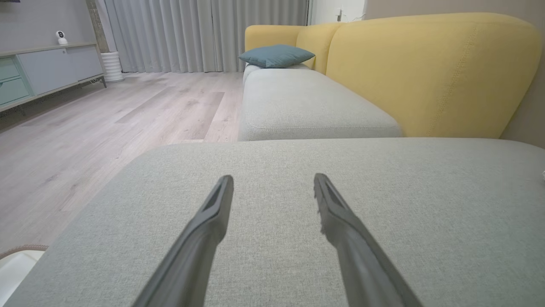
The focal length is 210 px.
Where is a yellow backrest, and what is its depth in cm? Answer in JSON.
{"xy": [441, 67], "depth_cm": 59.6}
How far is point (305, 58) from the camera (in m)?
1.710
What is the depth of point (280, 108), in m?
0.735
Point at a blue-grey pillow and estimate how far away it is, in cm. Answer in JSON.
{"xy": [279, 56], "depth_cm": 160.9}
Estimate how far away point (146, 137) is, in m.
1.330
